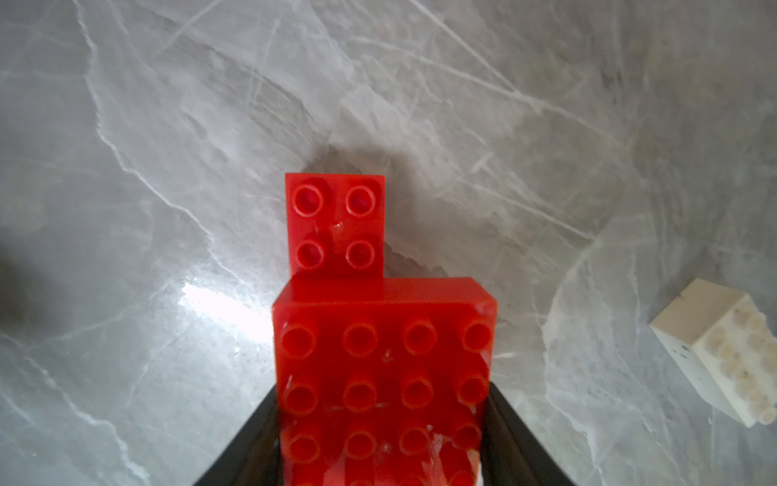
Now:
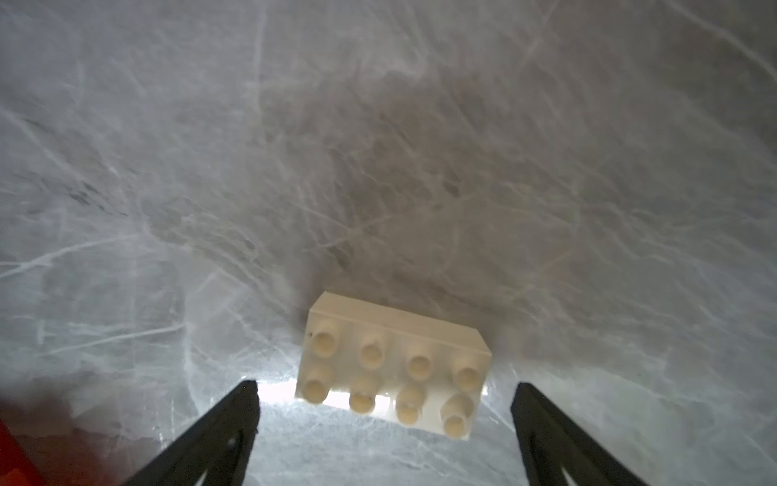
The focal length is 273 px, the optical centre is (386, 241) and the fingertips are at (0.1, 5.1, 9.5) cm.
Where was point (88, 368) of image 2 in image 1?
[494, 222]
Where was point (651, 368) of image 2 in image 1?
out of view
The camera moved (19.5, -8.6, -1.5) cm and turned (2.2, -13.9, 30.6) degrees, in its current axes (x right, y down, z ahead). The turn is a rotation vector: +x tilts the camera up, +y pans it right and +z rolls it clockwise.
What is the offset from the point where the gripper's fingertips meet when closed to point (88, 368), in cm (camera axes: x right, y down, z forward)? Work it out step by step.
Same point in image 1: (494, 222)
Lens distortion: small
Without the rotation = (494, 222) rotated by (-2.2, 13.9, -30.6) degrees = (549, 153)
Parallax in x = 549 − 88 = 461 px
Pixels from centre = 549 − 386 = 163 px
Depth = (focal length × move right − pixels from centre × move ahead) ÷ parallax = (273 × 19.5 − 163 × (-1.5)) ÷ 461 = (5323.5 − (-244.5)) ÷ 461 = 5568 ÷ 461 = 12.1 cm
Right of the camera ≈ -13.3 cm
Down from the camera ≈ 5.3 cm
Offset = (right, down, depth) − fingertips = (-13.3, 5.3, 12.1) − (0.1, 5.1, 9.5) = (-13.4, 0.2, 2.6) cm
Between the fingers? no
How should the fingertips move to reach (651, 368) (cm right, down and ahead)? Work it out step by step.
Same point in image 1: out of view, so can't triangulate
Estimated depth ≈ 11.1 cm
Right of the camera ≈ 10.8 cm
Down from the camera ≈ 4.8 cm
Offset = (right, down, depth) − fingertips = (10.8, 4.8, 11.1) − (0.1, 5.1, 9.5) = (10.7, -0.3, 1.6) cm
Between the fingers? no
